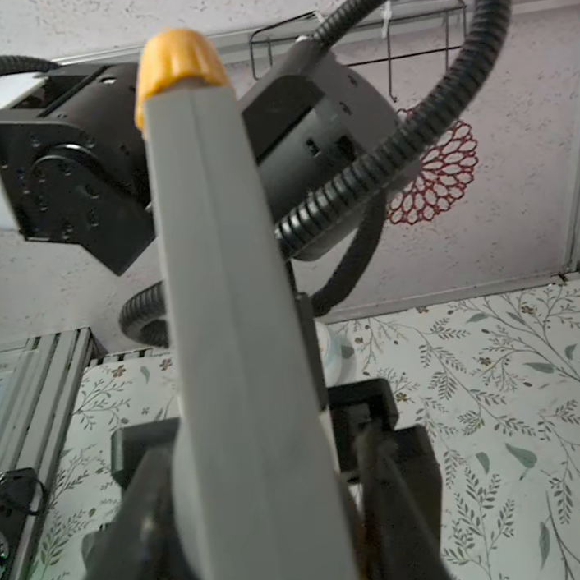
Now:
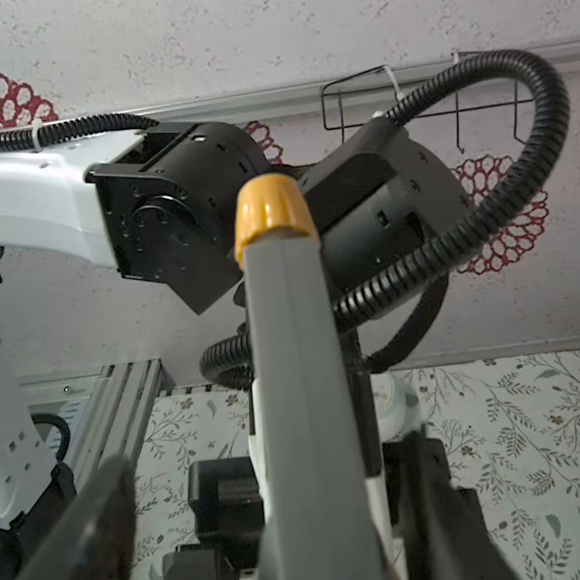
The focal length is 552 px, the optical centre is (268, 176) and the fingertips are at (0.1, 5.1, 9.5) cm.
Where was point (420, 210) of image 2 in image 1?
[351, 133]
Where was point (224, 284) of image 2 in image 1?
[144, 237]
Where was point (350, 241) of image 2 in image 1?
[281, 173]
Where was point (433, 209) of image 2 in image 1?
[365, 133]
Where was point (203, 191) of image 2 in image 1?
[114, 138]
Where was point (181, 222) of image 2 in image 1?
[88, 172]
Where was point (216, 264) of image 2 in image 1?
[132, 217]
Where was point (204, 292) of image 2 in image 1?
[123, 250]
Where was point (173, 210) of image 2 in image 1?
[79, 160]
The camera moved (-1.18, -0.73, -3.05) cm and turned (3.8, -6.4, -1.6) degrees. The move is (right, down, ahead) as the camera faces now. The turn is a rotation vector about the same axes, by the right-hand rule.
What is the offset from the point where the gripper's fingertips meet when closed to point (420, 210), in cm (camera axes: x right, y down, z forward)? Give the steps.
In image 1: (351, 133)
Lens distortion: small, but non-square pixels can throw off triangulation
Depth by eye ≈ 21.1 cm
Right of the camera = (x − centre x) × depth / focal length = (420 − 268) × 21.1 / 552 = 5.8 cm
Down from the camera = (y − centre y) × depth / focal length = (210 − 176) × 21.1 / 552 = 1.3 cm
From the fingertips = (right, down, depth) − fingertips = (5.8, 1.3, 21.1) − (0.1, 5.1, 9.5) = (5.7, -3.8, 11.6) cm
Would the fingertips close on that exact spot? no
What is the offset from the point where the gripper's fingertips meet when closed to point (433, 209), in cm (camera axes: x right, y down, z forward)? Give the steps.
In image 1: (365, 133)
Lens distortion: small, but non-square pixels can throw off triangulation
Depth by eye ≈ 21.6 cm
Right of the camera = (x − centre x) × depth / focal length = (433 − 268) × 21.6 / 552 = 6.5 cm
Down from the camera = (y − centre y) × depth / focal length = (209 − 176) × 21.6 / 552 = 1.3 cm
From the fingertips = (right, down, depth) − fingertips = (6.5, 1.3, 21.6) − (0.1, 5.1, 9.5) = (6.4, -3.8, 12.1) cm
Would the fingertips close on that exact spot? no
